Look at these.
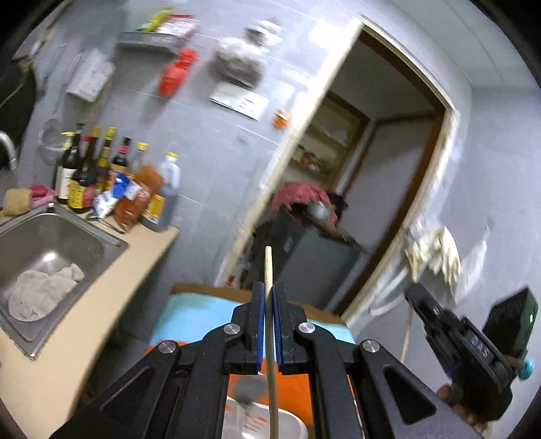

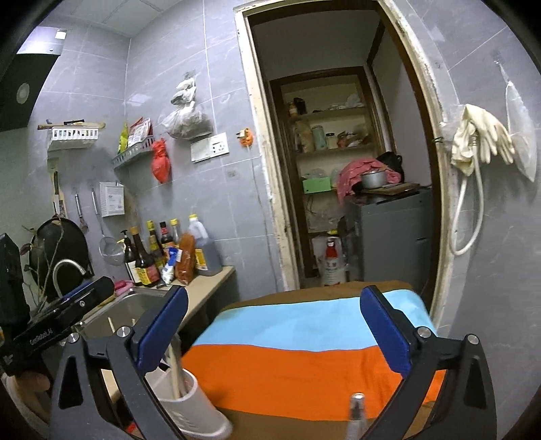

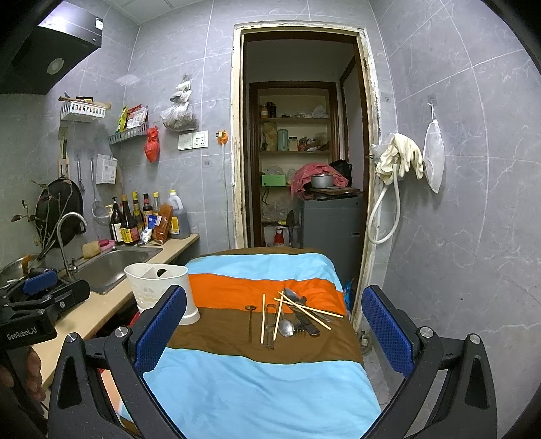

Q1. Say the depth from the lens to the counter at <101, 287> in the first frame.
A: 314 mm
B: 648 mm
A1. A

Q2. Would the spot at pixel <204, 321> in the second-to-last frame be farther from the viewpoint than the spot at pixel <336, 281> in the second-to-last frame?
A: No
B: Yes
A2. A

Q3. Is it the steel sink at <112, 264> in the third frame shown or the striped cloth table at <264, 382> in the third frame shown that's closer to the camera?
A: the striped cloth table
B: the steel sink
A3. A

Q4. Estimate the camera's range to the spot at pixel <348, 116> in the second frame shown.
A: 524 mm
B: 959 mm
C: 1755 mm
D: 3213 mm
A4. C

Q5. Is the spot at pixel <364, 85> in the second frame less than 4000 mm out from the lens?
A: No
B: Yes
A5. B

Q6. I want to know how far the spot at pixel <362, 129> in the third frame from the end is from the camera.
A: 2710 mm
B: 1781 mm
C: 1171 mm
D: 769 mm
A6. B

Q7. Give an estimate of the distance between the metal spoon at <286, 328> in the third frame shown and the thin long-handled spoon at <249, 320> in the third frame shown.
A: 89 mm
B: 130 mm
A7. A

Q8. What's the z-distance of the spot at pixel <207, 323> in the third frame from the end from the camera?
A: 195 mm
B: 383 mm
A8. B

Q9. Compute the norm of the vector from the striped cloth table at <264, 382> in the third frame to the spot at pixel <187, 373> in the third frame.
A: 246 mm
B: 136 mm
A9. B

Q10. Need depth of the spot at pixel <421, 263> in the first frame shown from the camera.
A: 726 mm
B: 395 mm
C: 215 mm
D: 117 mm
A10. A

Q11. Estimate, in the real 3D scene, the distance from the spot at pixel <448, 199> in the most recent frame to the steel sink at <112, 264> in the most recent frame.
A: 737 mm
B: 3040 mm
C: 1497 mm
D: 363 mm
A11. C

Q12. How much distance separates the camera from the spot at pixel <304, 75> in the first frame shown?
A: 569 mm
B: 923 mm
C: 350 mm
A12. A

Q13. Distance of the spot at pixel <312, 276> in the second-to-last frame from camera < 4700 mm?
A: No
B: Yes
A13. B

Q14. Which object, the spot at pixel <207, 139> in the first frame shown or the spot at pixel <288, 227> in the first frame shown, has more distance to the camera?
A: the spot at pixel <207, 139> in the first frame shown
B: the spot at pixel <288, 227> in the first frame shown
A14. B

